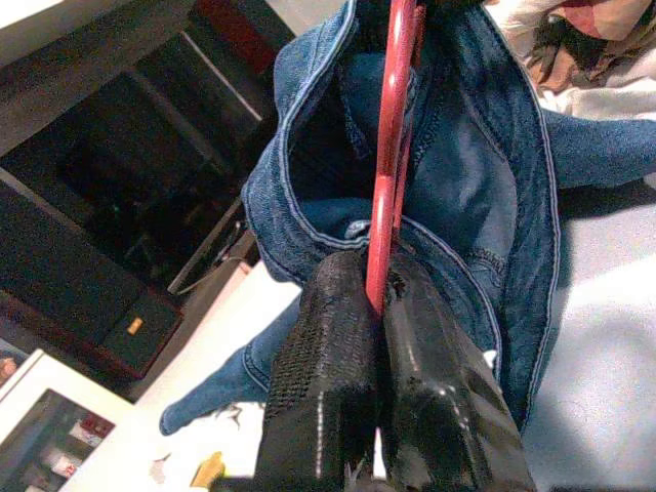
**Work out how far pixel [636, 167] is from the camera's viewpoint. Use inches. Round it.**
Roughly 9 inches from the viewpoint.

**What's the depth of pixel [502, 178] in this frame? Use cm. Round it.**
About 22 centimetres from the camera.

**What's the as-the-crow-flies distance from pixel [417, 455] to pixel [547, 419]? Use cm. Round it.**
Straight line: 18 centimetres.

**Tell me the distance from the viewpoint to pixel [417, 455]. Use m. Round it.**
Approximately 0.06 metres.

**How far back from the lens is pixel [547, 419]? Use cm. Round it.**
I'd estimate 20 centimetres.

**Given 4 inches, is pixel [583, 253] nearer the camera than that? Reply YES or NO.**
NO

